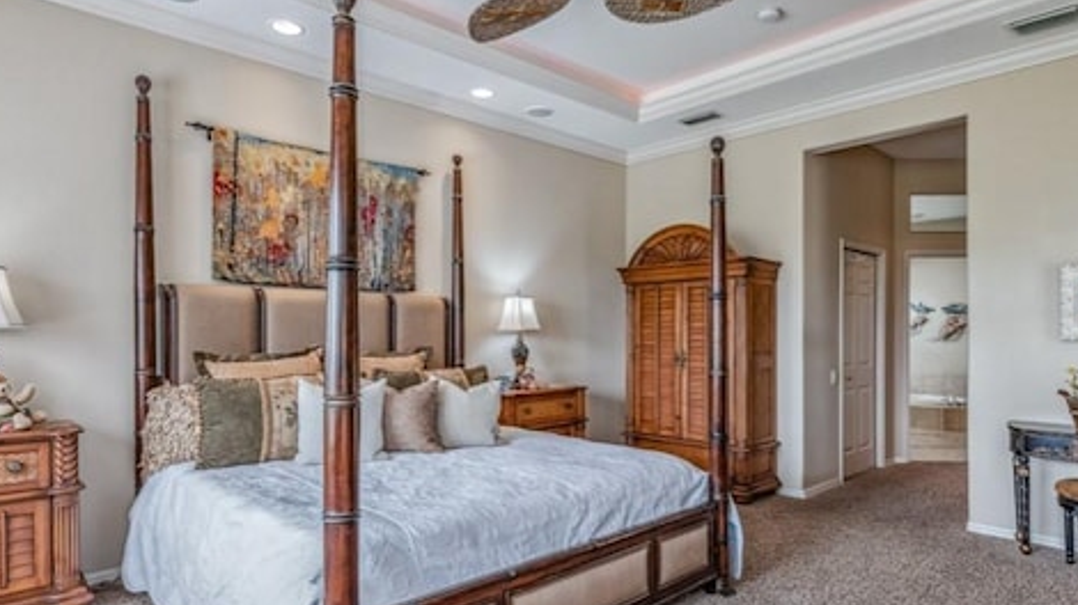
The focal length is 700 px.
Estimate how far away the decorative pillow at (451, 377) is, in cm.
421.3
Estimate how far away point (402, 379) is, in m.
3.83
